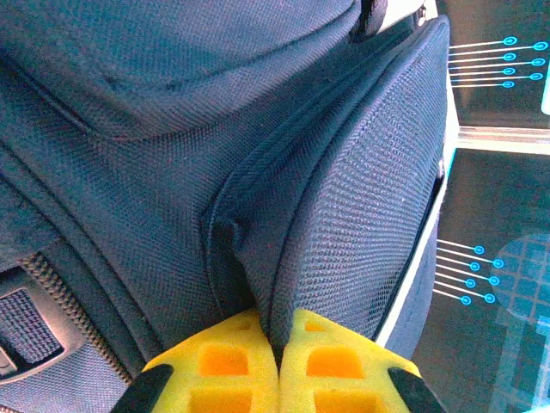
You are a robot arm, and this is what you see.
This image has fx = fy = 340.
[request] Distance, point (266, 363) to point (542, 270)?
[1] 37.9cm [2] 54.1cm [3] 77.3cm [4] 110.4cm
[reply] 3
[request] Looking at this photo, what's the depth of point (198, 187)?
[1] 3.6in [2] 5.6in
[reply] 1
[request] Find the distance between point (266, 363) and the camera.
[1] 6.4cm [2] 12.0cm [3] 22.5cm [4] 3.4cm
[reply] 1
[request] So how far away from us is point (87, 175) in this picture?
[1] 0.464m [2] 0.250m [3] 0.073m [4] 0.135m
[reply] 3
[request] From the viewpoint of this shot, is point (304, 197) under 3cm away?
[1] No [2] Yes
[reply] 1
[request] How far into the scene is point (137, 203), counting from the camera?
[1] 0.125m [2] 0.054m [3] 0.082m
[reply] 3
